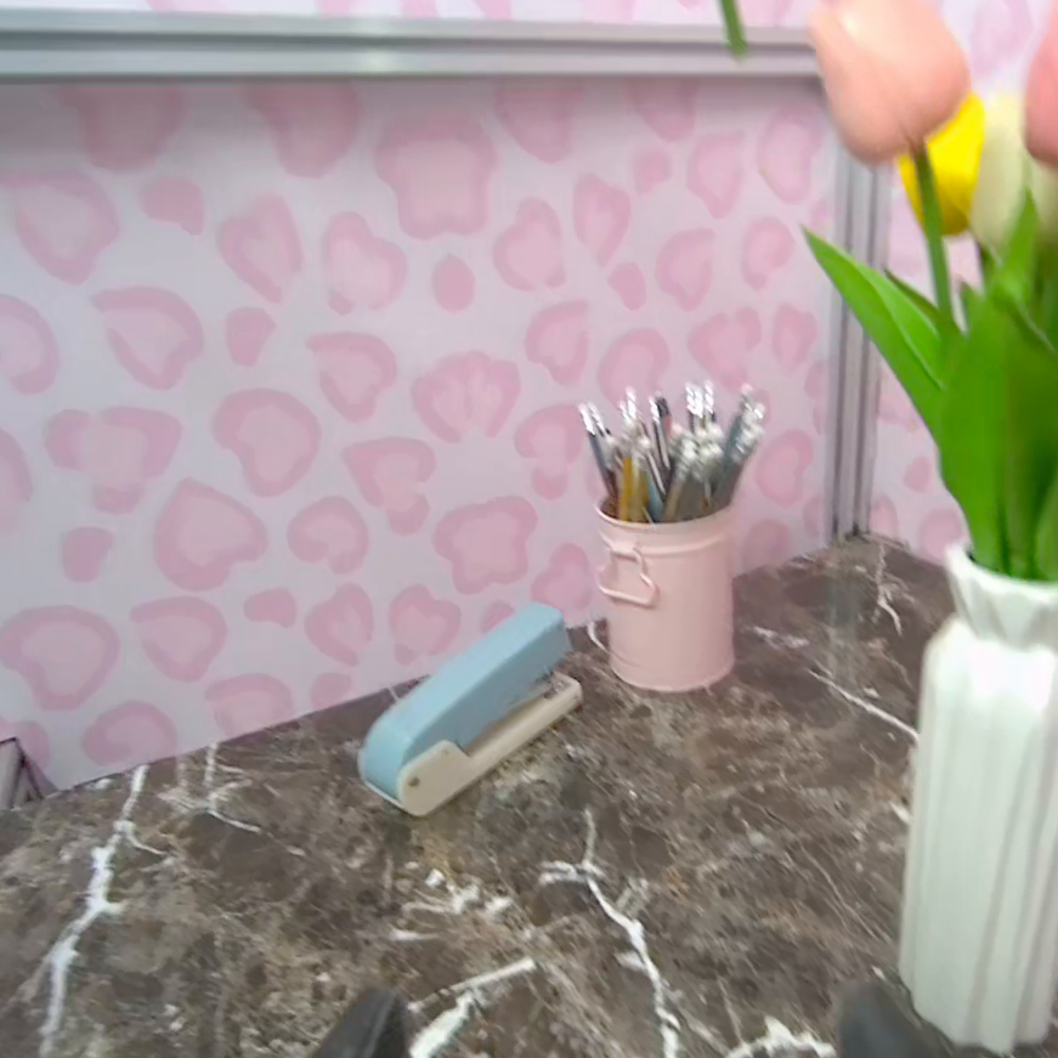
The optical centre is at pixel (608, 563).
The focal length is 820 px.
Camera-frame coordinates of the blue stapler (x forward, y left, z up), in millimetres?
(490, 70, -74)

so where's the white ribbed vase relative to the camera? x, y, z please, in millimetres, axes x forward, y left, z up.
(260, -128, -33)

